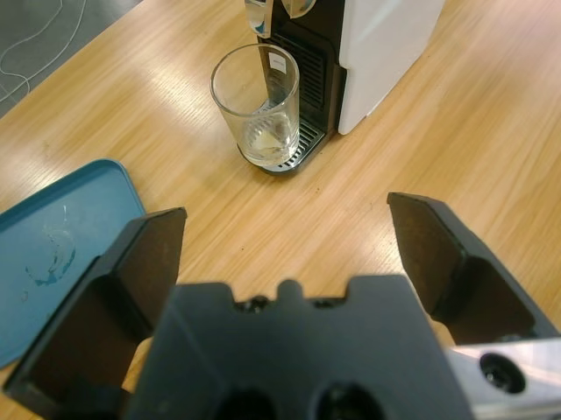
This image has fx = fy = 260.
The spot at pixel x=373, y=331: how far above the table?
It's 8.5in up.
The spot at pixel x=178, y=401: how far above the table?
It's 8.8in up.
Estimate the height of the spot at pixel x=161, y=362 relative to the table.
It's 8.7in up.
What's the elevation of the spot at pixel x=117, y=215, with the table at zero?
Its height is 0.0in.
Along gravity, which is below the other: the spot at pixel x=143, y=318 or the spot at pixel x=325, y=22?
It's the spot at pixel x=325, y=22.
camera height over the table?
The camera is at 10.6in.
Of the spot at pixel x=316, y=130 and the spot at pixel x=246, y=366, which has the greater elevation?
The spot at pixel x=246, y=366 is higher.
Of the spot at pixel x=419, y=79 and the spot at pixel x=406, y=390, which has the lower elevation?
The spot at pixel x=419, y=79 is lower.
